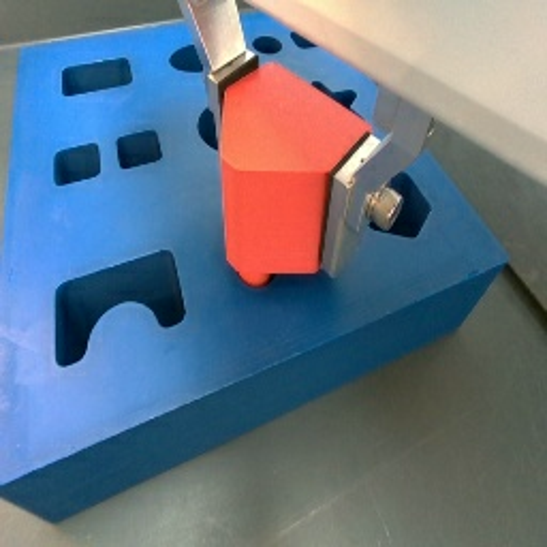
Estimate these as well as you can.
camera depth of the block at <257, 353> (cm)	13.2
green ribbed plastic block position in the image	not in this picture
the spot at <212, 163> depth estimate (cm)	18.4
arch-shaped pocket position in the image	<118, 285>
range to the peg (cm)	11.2
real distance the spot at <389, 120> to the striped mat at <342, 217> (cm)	not found
